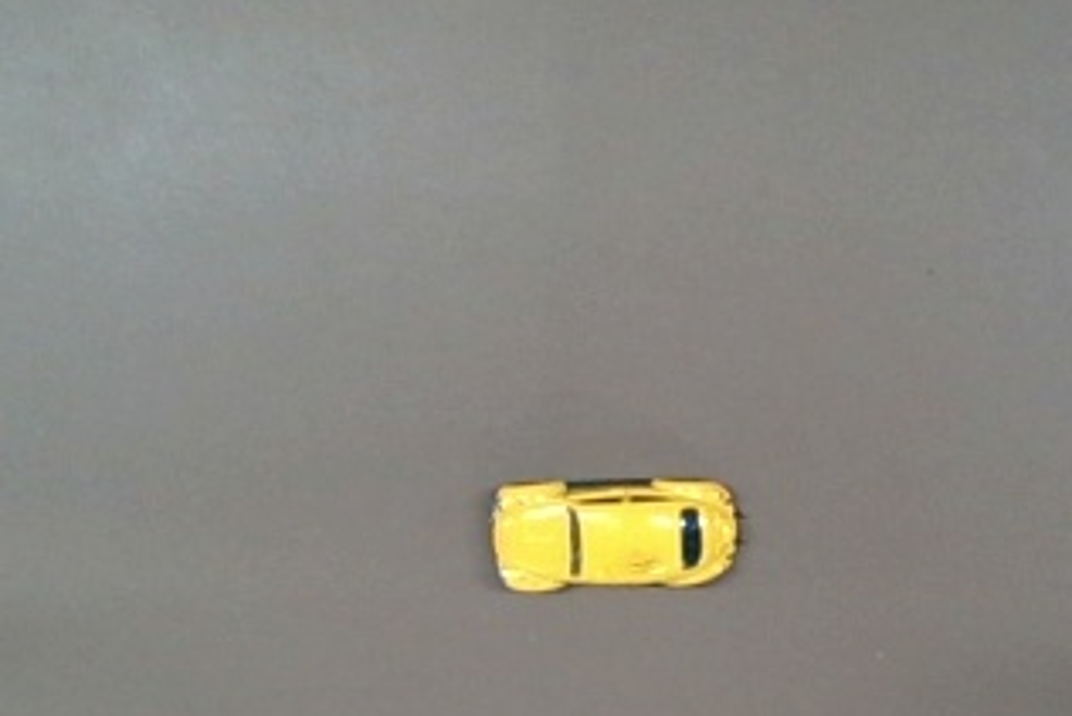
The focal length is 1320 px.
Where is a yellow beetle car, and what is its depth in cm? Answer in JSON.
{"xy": [642, 531], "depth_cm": 55.9}
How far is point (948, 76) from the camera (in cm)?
55.3
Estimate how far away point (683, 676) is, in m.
0.602
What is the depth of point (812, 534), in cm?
58.8
